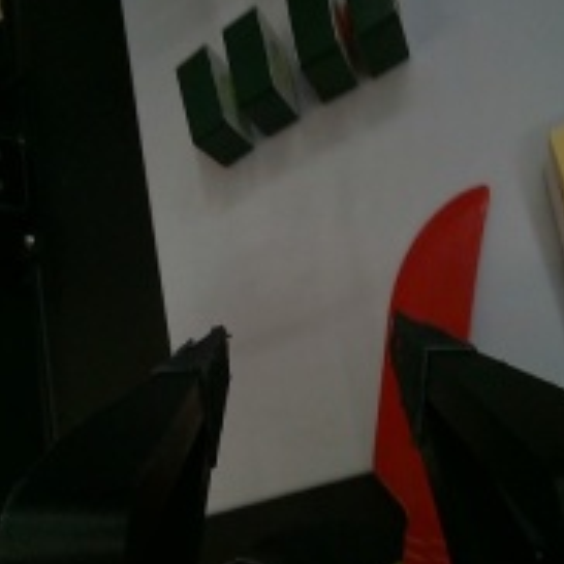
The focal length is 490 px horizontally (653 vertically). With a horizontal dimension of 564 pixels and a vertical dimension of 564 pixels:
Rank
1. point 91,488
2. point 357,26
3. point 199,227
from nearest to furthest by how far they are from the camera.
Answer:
point 91,488, point 357,26, point 199,227

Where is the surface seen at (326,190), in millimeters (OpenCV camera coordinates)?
(23, -36, 255)

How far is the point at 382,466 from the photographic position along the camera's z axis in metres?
0.224

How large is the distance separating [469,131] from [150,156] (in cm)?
18.9

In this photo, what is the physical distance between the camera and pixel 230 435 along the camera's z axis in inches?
10.33

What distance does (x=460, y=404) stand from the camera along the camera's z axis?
9.7 centimetres

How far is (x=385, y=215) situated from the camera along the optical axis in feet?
0.789

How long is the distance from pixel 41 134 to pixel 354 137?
0.238 metres

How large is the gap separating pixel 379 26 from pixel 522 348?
0.123 meters

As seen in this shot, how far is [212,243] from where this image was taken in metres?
0.281

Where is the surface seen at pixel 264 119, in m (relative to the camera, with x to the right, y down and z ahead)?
(-0.009, -0.063, 0.253)

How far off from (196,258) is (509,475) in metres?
0.224

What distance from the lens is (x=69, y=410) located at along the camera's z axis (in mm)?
313

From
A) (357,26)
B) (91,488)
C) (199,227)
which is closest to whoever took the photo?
(91,488)

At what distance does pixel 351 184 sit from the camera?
0.820 feet

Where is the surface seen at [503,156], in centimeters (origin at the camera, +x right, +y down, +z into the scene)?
(10.1, -4.3, 22.1)

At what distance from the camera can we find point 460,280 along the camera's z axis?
220mm

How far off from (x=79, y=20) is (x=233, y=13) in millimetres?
134

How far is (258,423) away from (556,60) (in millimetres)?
192

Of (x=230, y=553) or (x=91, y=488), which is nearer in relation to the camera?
(x=91, y=488)

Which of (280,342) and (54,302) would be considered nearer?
(280,342)

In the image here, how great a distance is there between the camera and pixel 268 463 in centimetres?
25.2

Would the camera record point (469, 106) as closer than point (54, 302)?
Yes
